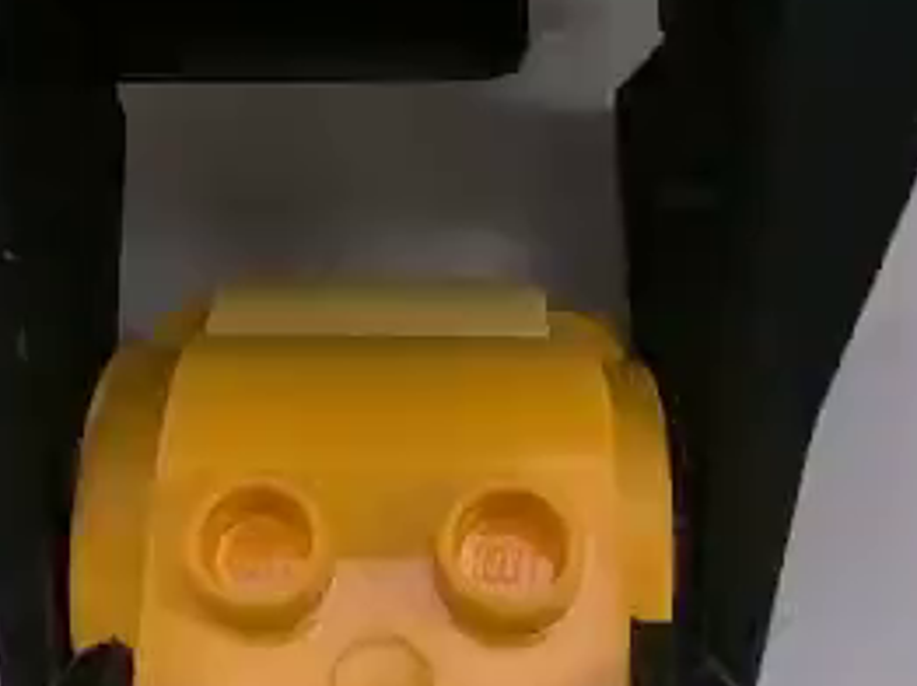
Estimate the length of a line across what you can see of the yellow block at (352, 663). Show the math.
Physical span ≈ 3.1 cm
Endpoints: (138, 663), (624, 663)
Apparent span = 624 - 138 = 486 px
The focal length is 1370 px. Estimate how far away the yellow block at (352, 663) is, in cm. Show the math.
Distance from the camera = focal length * physical span / apparent span = 1370 * 3.1 / 486 = 8.7 cm
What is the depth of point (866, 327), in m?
0.170
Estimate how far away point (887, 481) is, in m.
0.159
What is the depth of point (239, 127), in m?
0.186
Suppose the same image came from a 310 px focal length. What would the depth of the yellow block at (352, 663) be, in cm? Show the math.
Distance from the camera = focal length * physical span / apparent span = 310 * 3.1 / 486 = 2.0 cm
